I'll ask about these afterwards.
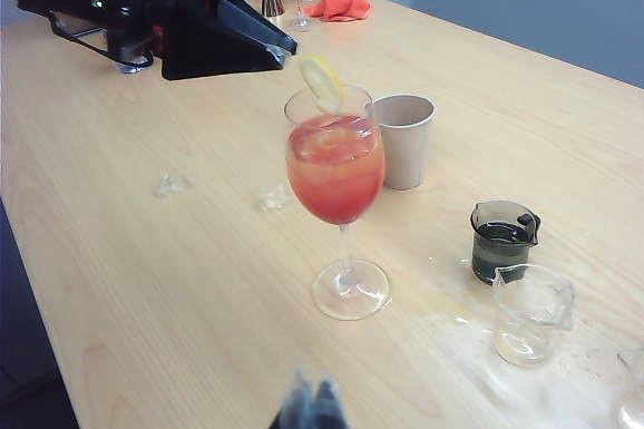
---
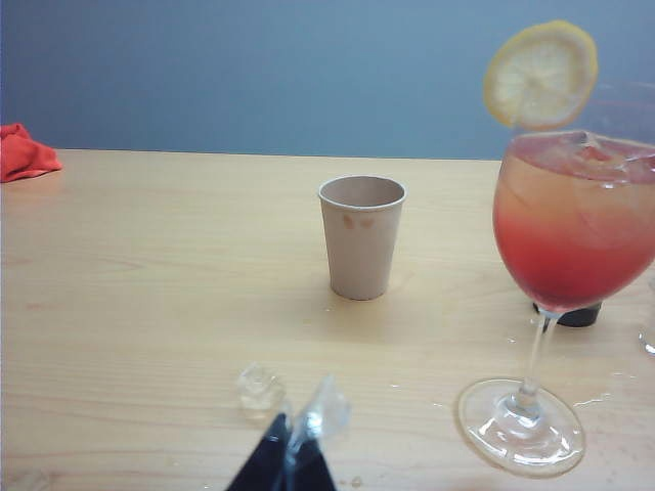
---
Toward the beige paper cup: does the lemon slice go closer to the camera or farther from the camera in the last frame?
farther

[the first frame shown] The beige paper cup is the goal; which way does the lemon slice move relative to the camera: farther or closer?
farther

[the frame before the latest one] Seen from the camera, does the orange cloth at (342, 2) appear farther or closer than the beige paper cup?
farther

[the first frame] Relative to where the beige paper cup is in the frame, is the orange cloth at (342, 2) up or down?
up

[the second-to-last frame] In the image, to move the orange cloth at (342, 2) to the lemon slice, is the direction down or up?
down

